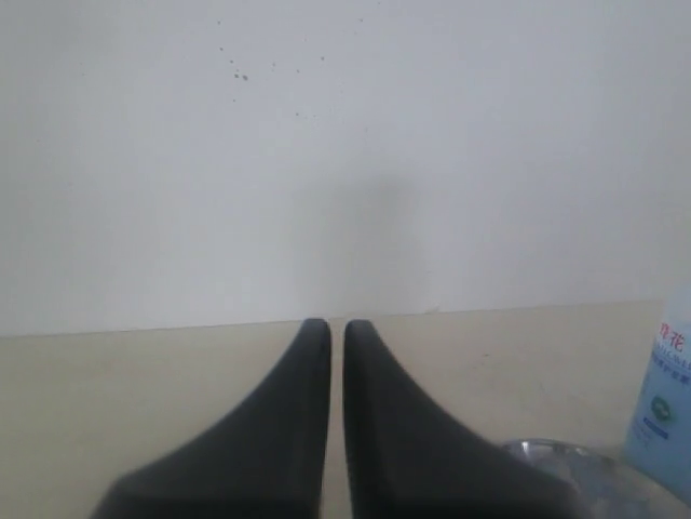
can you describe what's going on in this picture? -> a dark gripper reaches in from the bottom over a plain beige surface, with a white wall marked by small dark specks behind it. at the lower right there's a shiny, rounded metal item, and next to it a light blue and white package with red and blue print. the rest of the surface is mostly bare.
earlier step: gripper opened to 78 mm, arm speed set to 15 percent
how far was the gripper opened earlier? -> it was opened to 78 mm.
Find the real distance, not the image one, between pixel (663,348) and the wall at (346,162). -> ~0.389 m
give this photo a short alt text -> dark gripper over a mostly empty surface
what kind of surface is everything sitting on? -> a plain beige tabletop
